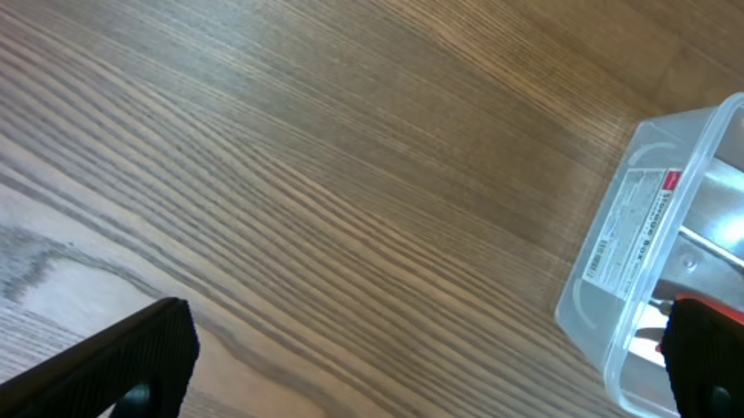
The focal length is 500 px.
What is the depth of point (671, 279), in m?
0.36
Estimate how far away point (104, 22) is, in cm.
29.9
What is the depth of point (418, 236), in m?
0.33
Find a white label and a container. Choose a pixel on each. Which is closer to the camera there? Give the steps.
White label: at (645, 192), depth ≈ 29.9 cm
Container: at (737, 173), depth ≈ 37.1 cm
Depths: 29.9 < 37.1
Answer: white label
